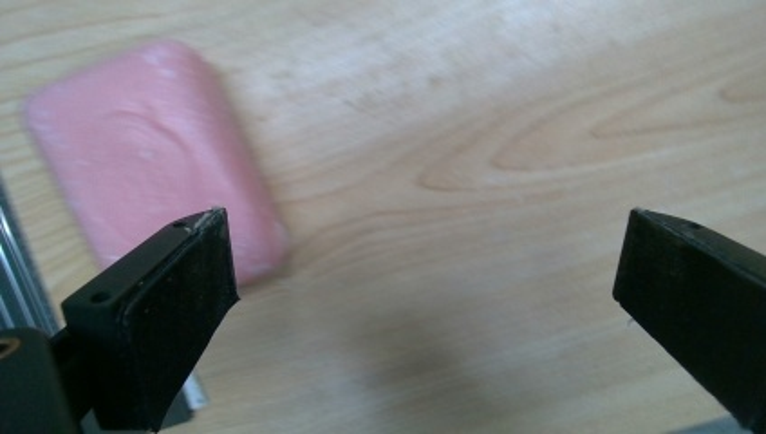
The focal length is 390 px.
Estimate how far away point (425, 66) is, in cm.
14.3
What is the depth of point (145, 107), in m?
0.112
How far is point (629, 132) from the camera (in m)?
0.147
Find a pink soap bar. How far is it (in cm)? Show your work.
Pixel: (149, 150)
Edges: (76, 216), (244, 140)
Apparent size = √((244 − 76)² + (216 − 140)²) = 184 px
Physical size ≈ 5.3 cm
Distance from the camera = focal length × physical size ÷ apparent size = 390 × 5.3 ÷ 184 = 11.2 cm
